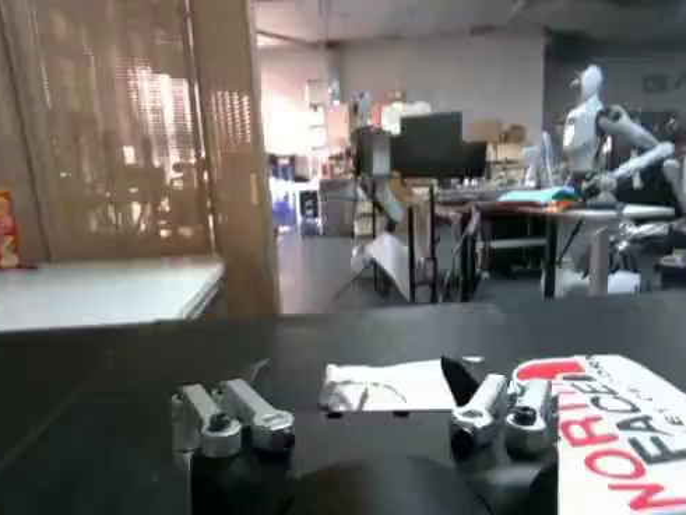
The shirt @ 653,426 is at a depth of 0.354 m.
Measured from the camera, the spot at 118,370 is 0.544 m away.
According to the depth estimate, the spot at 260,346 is 0.594 m from the camera.
